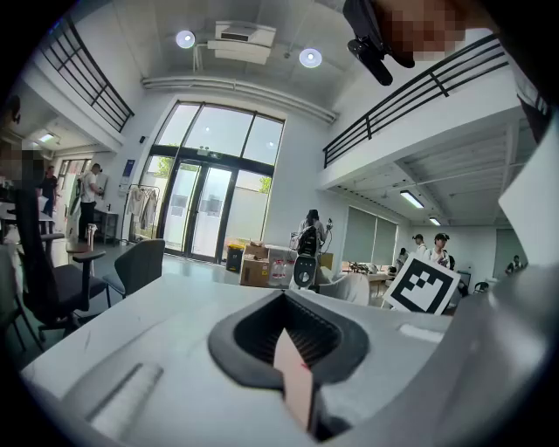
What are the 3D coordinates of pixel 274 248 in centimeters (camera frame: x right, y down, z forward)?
(-11.6, 43.2, 249.4)

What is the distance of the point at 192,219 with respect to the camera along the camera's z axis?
8.844 ft

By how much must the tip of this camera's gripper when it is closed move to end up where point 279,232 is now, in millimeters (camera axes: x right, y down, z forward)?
(-47, 105, 2895)

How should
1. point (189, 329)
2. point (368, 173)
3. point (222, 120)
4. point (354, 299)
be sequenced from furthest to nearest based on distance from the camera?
1. point (222, 120)
2. point (368, 173)
3. point (354, 299)
4. point (189, 329)

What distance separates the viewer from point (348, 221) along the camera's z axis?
3586mm

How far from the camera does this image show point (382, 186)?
2.64 metres

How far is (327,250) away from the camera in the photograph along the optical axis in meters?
3.33

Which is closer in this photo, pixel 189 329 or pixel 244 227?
pixel 189 329

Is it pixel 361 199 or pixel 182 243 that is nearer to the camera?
pixel 182 243

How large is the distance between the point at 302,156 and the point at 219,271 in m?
3.33

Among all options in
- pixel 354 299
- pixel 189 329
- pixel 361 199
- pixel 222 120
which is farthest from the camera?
pixel 361 199

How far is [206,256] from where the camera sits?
276.5cm

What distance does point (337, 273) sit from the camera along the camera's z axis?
3.40 metres

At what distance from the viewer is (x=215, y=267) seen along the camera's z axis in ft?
8.60

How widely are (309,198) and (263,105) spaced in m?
2.88

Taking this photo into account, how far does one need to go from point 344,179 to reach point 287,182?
4.209 feet

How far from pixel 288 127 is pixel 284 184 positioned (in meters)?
1.70

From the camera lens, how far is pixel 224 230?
2.88 meters

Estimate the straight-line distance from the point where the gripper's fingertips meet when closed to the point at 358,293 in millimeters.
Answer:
1078

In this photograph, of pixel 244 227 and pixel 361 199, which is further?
pixel 361 199

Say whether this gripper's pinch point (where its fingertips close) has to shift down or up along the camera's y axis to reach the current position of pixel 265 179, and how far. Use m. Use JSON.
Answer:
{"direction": "up", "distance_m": 1.210}

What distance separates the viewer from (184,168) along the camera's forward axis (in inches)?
103.81

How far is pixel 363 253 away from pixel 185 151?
5818 millimetres

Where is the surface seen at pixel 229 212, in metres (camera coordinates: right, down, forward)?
(-1.183, -0.304, 2.922)

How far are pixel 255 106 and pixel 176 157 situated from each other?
8.078 feet

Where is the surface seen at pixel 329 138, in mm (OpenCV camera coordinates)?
(1388, -2488, 3241)

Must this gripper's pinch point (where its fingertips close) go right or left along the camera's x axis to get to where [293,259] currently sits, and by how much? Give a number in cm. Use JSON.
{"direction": "right", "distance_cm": 25.4}
